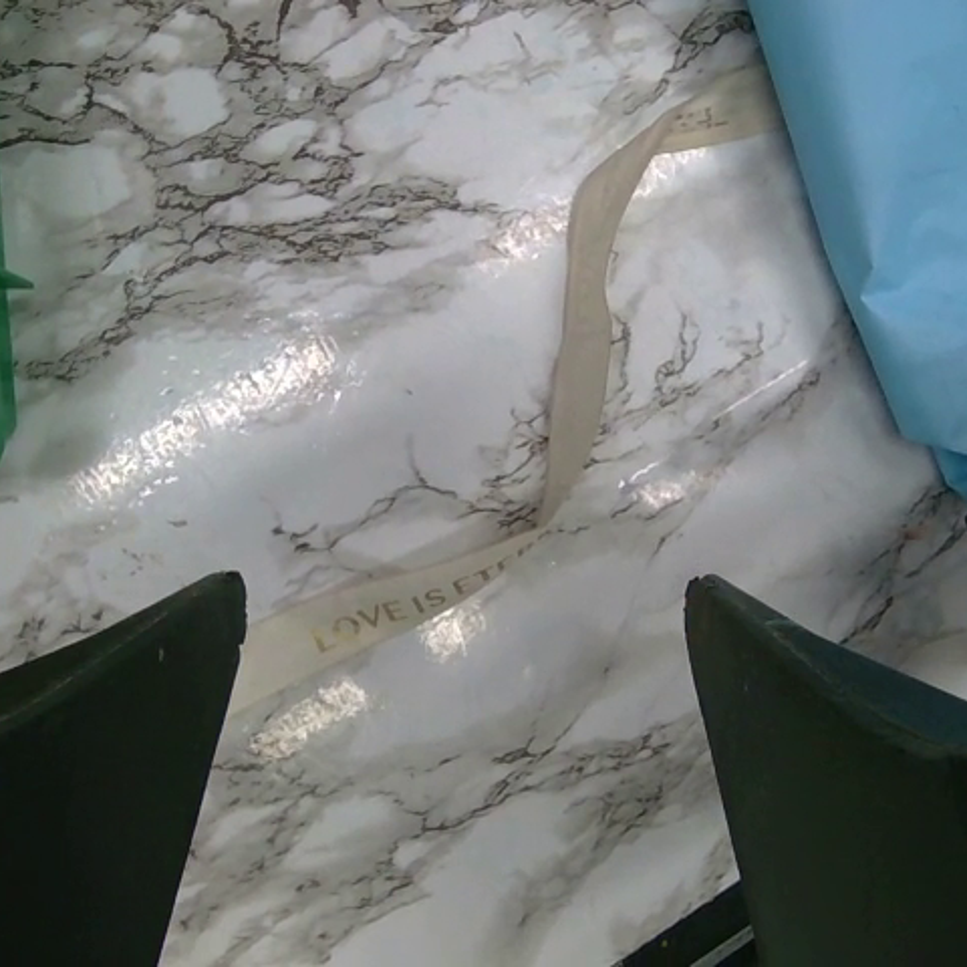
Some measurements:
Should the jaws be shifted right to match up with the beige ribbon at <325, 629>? No
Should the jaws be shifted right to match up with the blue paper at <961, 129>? Yes
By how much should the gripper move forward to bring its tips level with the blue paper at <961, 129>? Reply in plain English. The approach depth from the fingertips to the blue paper at <961, 129> is about 188 mm.
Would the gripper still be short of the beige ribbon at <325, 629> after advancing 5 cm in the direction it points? Yes
